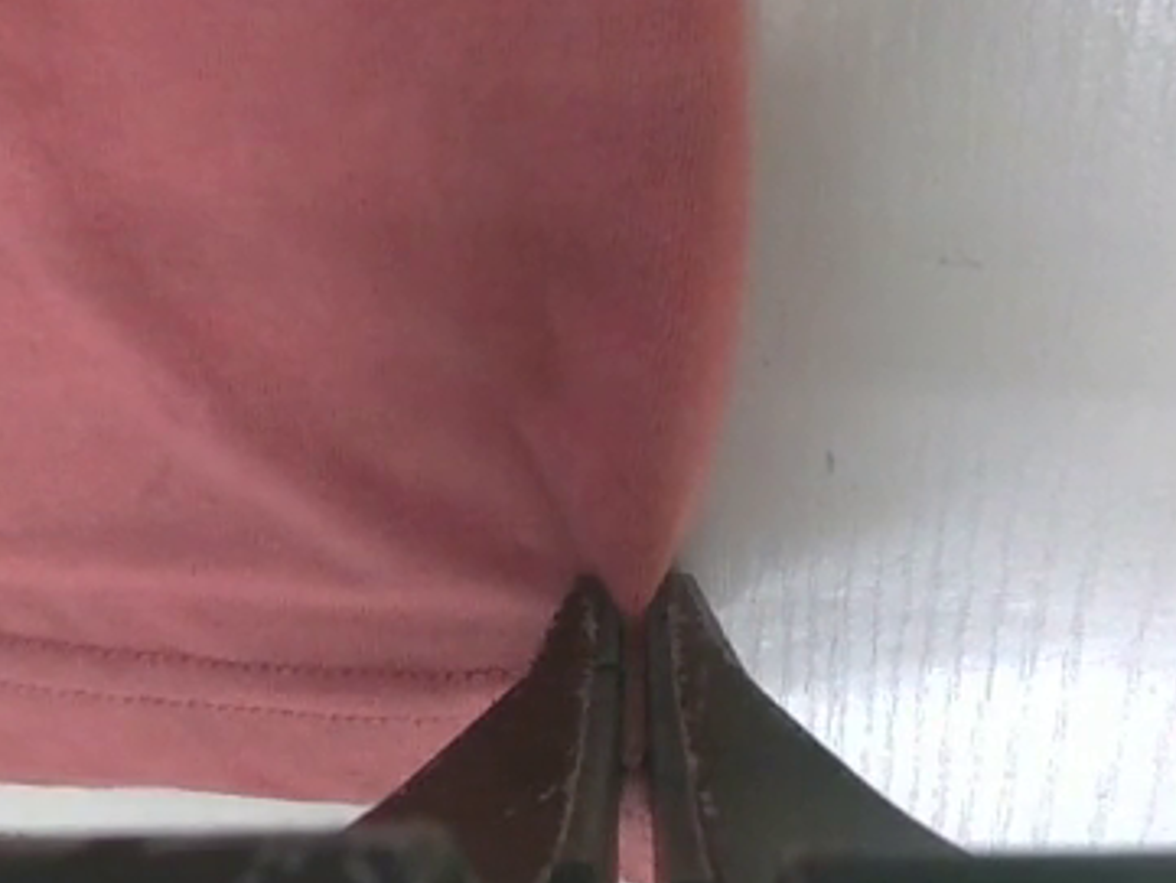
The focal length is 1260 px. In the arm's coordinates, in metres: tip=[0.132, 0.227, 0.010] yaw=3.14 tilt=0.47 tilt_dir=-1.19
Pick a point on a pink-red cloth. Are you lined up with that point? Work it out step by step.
Pink-red cloth: pixel (177, 92)
Going straight down, the gripper lands at: (628, 553)
Offset right in the picture: about -0.049 m
Offset up in the picture: about 0.054 m
Picture right, in the arm's axes = (cos(yaw), sin(yaw)) = (cos(3.14), sin(3.14)) = (-1.000, 0.002)
Picture up, in the arm's axes = (-sin(yaw), cos(yaw)) = (-0.002, -1.000)
Move = offset right * picture right + offset up * picture up = -0.049 * (-1.000, 0.002) + 0.054 * (-0.002, -1.000) = (0.049, -0.054) m
Target = tip + move = (0.132, 0.227) + (0.049, -0.054) = (0.181, 0.173) m
Distance to move = sqrt(0.049^2 + (-0.054)^2) = 0.073 m
Lined up (within 0.02 m)? 0.073 >= 0.02, so no
